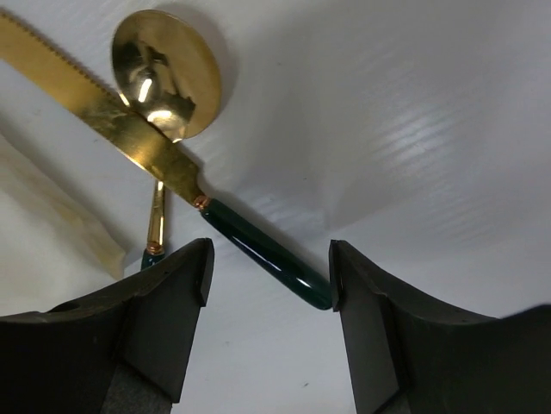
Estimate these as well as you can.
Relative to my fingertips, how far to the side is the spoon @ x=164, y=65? 3.6 centimeters to the left
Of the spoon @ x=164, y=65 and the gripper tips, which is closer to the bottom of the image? the gripper tips
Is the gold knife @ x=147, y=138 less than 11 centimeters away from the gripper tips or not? yes
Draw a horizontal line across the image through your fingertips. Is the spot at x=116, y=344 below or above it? below
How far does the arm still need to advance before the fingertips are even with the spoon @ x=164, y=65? about 3.1 centimeters
